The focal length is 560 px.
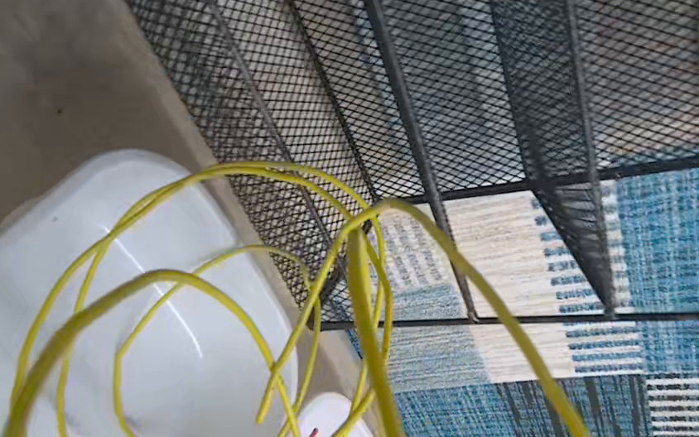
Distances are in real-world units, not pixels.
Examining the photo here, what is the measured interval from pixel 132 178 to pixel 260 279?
81mm

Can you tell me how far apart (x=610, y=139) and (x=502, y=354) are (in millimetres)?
227

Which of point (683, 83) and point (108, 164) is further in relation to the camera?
point (683, 83)

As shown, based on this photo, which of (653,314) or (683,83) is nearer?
(683,83)

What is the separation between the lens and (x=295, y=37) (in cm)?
36.8

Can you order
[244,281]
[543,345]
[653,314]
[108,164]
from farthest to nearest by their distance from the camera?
[543,345], [653,314], [244,281], [108,164]

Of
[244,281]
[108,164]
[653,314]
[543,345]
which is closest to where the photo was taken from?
[108,164]

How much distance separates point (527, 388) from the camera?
0.519m

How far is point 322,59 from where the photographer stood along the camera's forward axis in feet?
1.211

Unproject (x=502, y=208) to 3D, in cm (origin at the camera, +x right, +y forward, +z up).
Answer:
(11.8, 41.7, 0.7)

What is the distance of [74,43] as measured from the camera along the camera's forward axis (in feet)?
1.067

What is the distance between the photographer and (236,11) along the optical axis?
37.1 cm

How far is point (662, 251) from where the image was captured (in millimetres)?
389

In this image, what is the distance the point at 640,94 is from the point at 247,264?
0.839 feet

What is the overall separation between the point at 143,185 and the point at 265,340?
0.315 ft

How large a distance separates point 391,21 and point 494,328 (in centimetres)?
26.6

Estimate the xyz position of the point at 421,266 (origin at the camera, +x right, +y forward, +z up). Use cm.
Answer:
(6.3, 47.3, -4.0)

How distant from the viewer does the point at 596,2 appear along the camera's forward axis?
12.50 inches

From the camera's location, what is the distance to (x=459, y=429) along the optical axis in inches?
23.05

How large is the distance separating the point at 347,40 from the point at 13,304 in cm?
22.0

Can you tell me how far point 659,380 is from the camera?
458 mm

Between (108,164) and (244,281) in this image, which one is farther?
(244,281)

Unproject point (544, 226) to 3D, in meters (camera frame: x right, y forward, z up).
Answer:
(0.151, 0.414, -0.006)
